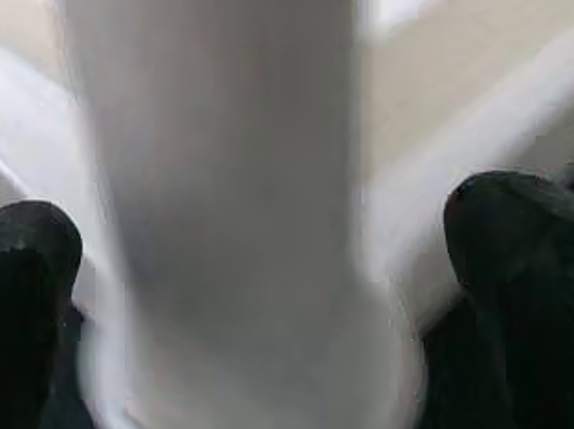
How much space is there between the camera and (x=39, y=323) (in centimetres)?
8.0

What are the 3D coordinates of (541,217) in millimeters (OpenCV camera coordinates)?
(27, 0, 83)

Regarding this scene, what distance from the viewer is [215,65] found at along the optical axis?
0.072 metres

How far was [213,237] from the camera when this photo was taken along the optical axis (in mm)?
86

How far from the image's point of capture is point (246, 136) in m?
0.078

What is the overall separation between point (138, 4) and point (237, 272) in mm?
35

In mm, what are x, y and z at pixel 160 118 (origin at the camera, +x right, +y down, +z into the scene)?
(-13, -10, 77)

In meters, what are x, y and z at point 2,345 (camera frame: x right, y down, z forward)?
(-0.027, 0.013, 0.071)

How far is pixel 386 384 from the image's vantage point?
11.4 cm

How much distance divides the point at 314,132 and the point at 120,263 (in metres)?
0.035

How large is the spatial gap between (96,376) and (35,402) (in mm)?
42

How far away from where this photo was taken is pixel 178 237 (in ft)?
0.286

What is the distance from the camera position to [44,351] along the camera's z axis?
0.083 m

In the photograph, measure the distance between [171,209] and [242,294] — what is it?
0.047ft

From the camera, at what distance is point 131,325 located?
4.21 inches

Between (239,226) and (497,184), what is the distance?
0.032 metres

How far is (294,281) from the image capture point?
0.308 feet
